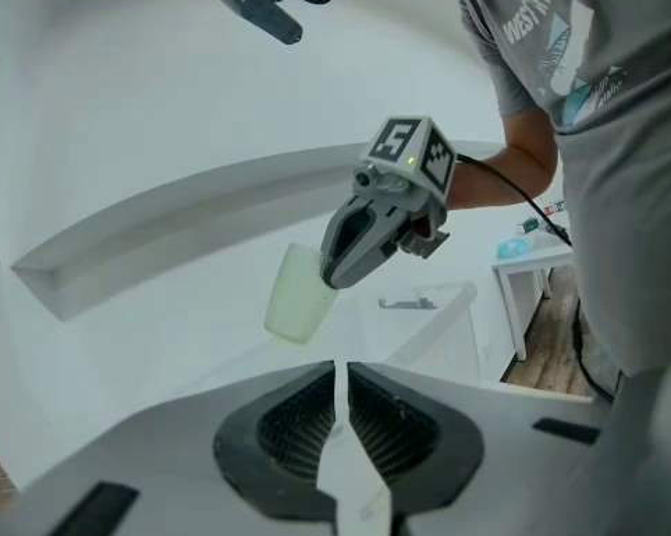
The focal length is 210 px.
(1) Depth reading at the spot at (x=414, y=188)?
Solution: 20.0 cm.
(2) What depth would a depth sensor at the camera report for the spot at (x=177, y=336)?
Solution: 49.2 cm.
(3) Checking: how far is the spot at (x=199, y=368) from my camera right now?
Solution: 50.9 cm.
